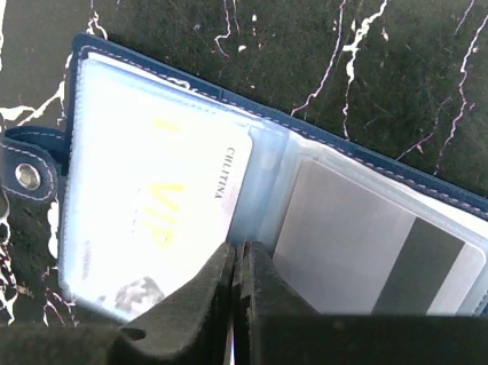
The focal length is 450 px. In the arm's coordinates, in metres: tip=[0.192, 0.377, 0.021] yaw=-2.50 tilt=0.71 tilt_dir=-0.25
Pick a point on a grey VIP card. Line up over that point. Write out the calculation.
Grey VIP card: at (356, 252)
Where the gripper would land: (246, 242)
Error right in the picture ~ 0.040 m
Error up in the picture ~ 0.010 m, after correcting for the viewing angle (in raw pixels, the point is below the landing spot)
Picture right, in the arm's axes = (cos(yaw), sin(yaw)) = (cos(-2.50), sin(-2.50)) = (-0.801, -0.598)
Picture up, in the arm's axes = (-sin(yaw), cos(yaw)) = (0.598, -0.801)
Move = error right * picture right + error up * picture up = 0.040 * (-0.801, -0.598) + 0.010 * (0.598, -0.801) = (-0.026, -0.032) m
Goal = tip + move = (0.192, 0.377) + (-0.026, -0.032) = (0.166, 0.345) m
Distance to move = sqrt((-0.026)**2 + (-0.032)**2) = 0.041 m
Lined up before moving (within 0.02 m)? 0.041 >= 0.02, so no
